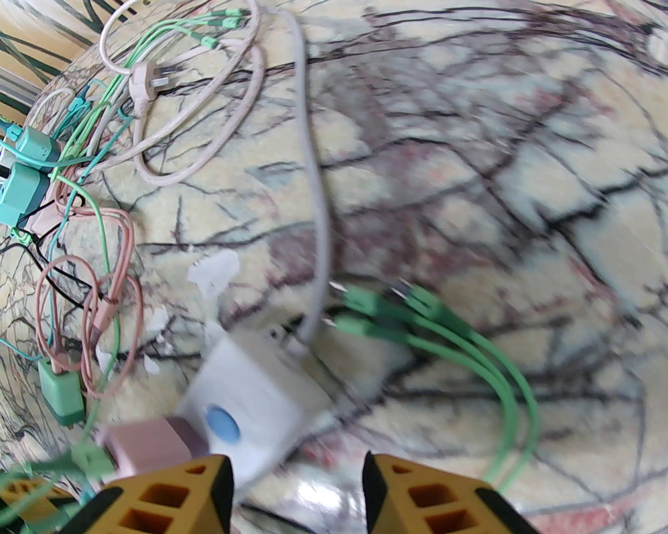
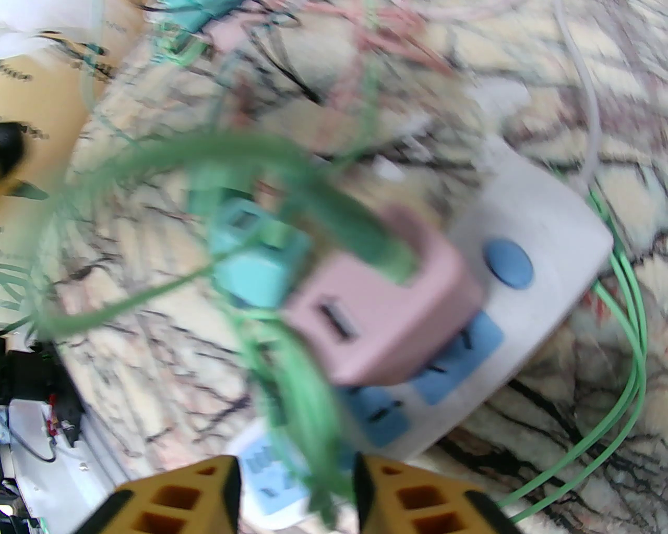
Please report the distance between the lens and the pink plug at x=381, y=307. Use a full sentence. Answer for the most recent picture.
The z-distance from the camera to the pink plug at x=381, y=307 is 2.8 inches.
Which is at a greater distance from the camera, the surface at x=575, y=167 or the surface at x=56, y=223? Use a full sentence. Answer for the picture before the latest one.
Of the surface at x=575, y=167 and the surface at x=56, y=223, the one with the larger depth is the surface at x=56, y=223.
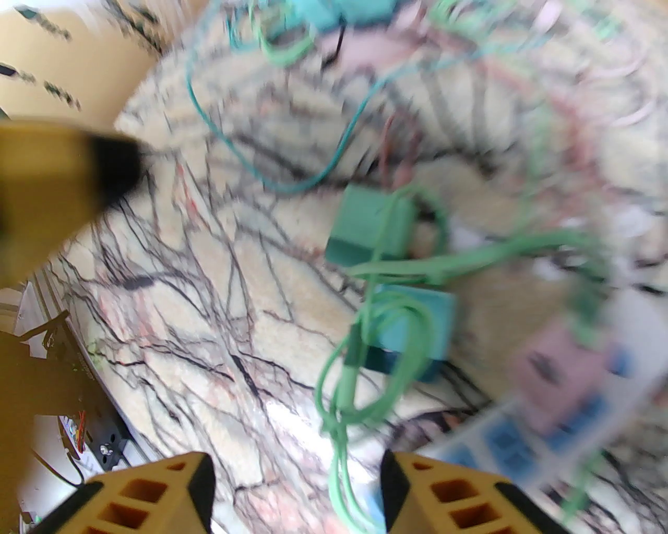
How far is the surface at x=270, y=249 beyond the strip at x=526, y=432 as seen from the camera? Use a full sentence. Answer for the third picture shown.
Seen from the camera, the surface at x=270, y=249 lies further off than the strip at x=526, y=432 by about 5.0 inches.
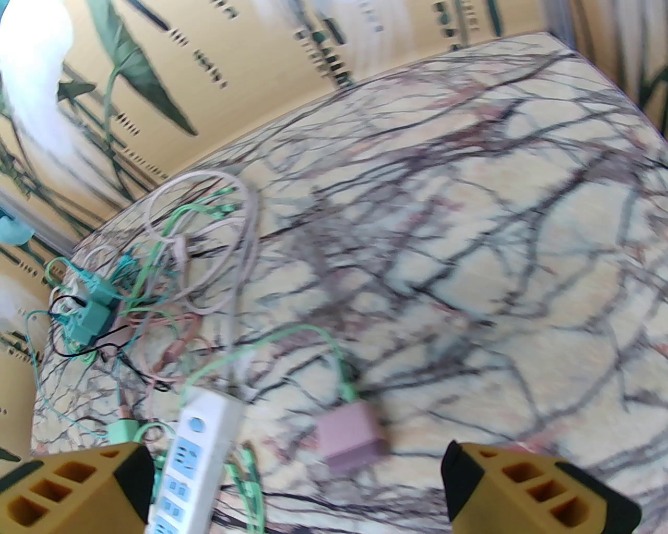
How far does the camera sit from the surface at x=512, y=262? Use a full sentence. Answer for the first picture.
The surface at x=512, y=262 appears at a camera distance of 5.1 inches.
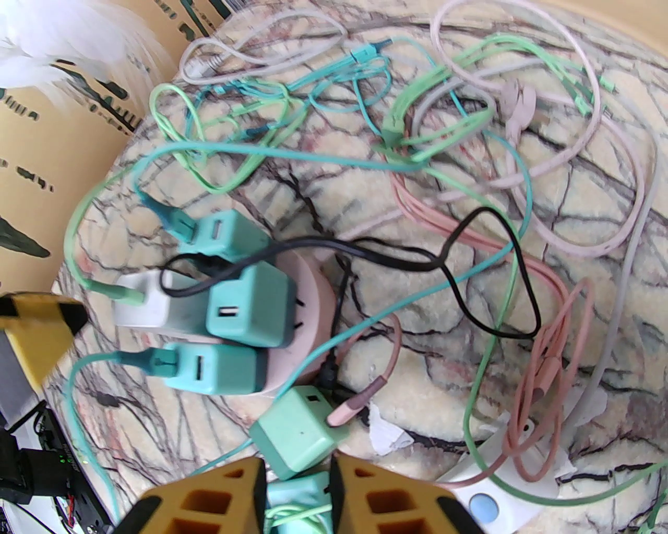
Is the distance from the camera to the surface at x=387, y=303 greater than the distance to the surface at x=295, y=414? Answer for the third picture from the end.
nope
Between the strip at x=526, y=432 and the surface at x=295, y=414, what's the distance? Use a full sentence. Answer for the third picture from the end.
The real-world distance between the strip at x=526, y=432 and the surface at x=295, y=414 is approximately 5.4 inches.
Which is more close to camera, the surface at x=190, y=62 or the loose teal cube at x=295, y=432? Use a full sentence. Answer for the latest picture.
Of the surface at x=190, y=62 and the loose teal cube at x=295, y=432, the shallower in depth is the loose teal cube at x=295, y=432.
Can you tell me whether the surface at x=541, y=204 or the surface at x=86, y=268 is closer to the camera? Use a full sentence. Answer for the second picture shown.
Of the two, the surface at x=541, y=204 and the surface at x=86, y=268, the one nearest the camera is the surface at x=541, y=204.
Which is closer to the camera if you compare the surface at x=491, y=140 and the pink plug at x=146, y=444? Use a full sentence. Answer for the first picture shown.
Measured from the camera, the closer of the surface at x=491, y=140 and the pink plug at x=146, y=444 is the pink plug at x=146, y=444.
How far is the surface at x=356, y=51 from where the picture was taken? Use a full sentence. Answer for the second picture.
The camera sees the surface at x=356, y=51 at a depth of 7.6 inches.
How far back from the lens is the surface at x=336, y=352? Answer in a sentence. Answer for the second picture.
The camera's distance to the surface at x=336, y=352 comes out to 2.9 inches.
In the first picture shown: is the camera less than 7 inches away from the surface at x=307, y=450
yep
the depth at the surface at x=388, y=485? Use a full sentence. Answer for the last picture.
The distance from the camera to the surface at x=388, y=485 is 2.6 inches.
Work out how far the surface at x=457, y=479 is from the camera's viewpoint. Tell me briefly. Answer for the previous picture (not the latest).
The depth of the surface at x=457, y=479 is 3.0 inches.
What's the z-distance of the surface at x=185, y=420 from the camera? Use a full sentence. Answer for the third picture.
The surface at x=185, y=420 has a depth from the camera of 9.6 inches.
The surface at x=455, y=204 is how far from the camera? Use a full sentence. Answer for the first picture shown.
Seen from the camera, the surface at x=455, y=204 lies at a depth of 5.6 inches.
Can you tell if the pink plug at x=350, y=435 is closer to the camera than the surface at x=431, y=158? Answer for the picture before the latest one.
yep
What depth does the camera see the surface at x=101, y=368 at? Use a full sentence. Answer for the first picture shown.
The image puts the surface at x=101, y=368 at a depth of 8.7 inches.
